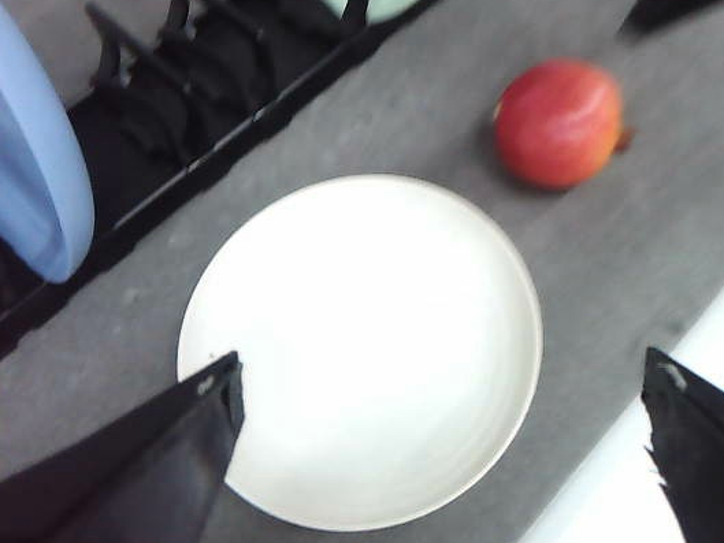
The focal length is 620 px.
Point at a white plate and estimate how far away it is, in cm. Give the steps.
Pixel: (374, 302)
Edges: (293, 193), (437, 508)
Size in the image = √((437 − 293)² + (508 − 193)²) = 346 px
True size ≈ 20.5 cm
Depth = focal length × true size ÷ size in the image = 620 × 20.5 ÷ 346 = 36.7 cm
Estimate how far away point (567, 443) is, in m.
0.356
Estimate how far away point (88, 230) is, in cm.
31.8
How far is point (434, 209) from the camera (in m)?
0.402
